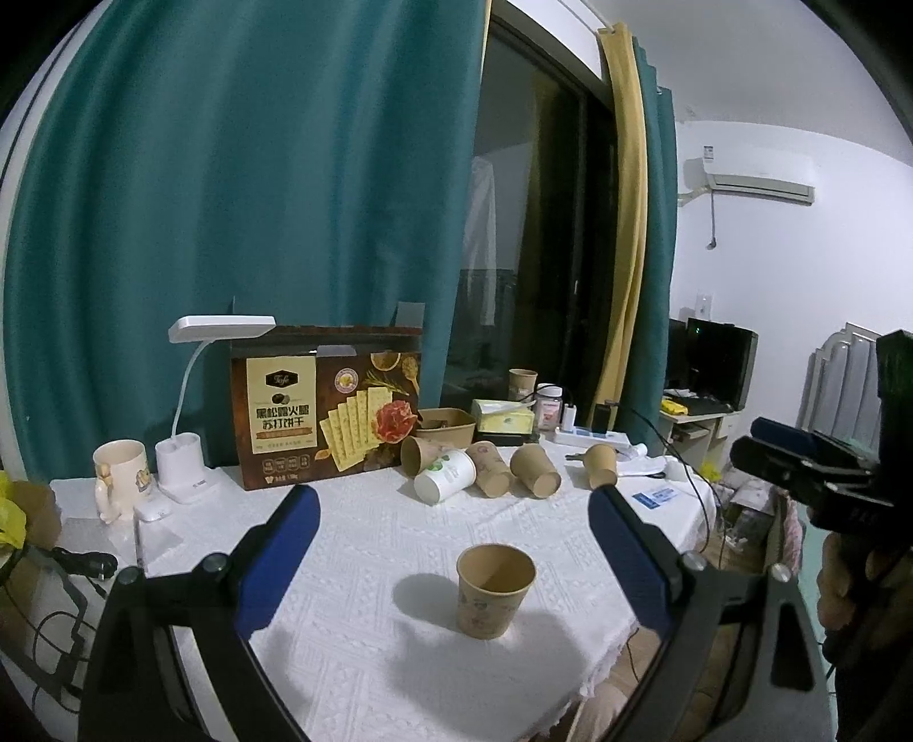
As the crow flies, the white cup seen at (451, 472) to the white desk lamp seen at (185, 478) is 43.7 cm.
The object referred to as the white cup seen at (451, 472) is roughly 10.5 cm long.
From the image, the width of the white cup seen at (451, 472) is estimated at 6.1 cm.
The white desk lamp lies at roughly 42.6 cm from the camera.
